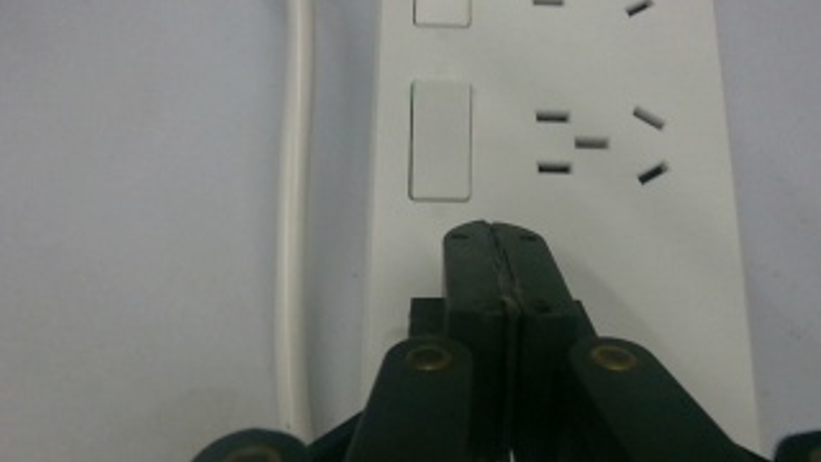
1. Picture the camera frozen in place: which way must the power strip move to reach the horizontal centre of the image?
left
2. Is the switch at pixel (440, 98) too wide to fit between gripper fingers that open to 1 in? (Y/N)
N
